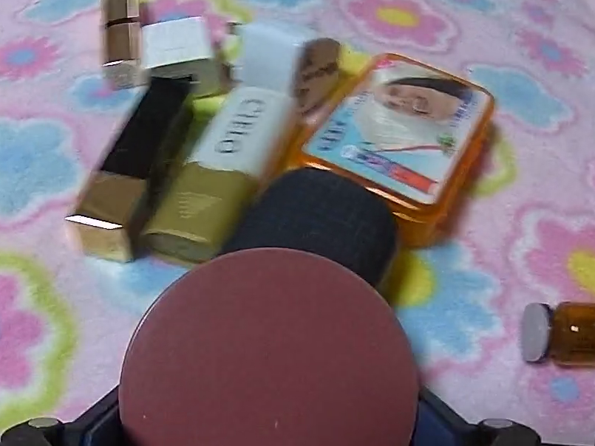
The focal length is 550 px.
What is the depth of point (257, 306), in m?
0.125
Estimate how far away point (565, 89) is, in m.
0.257
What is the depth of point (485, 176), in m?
0.218
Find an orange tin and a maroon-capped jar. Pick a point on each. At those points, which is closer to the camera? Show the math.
Orange tin: at (396, 141), depth ≈ 19.3 cm
Maroon-capped jar: at (270, 392), depth ≈ 12.1 cm
Depths: 12.1 < 19.3
Closer to the camera: maroon-capped jar
